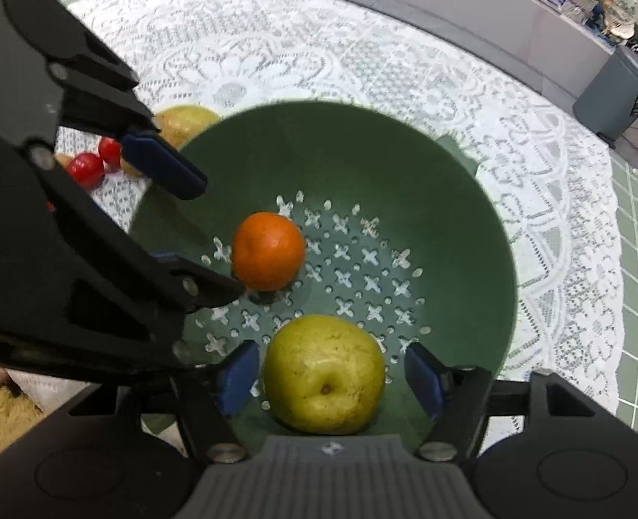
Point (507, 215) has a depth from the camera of 293 mm.
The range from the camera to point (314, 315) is 172 mm.
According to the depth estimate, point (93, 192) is 250 mm from the camera.
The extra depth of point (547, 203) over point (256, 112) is 114 mm.
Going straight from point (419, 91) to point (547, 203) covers 180 mm.
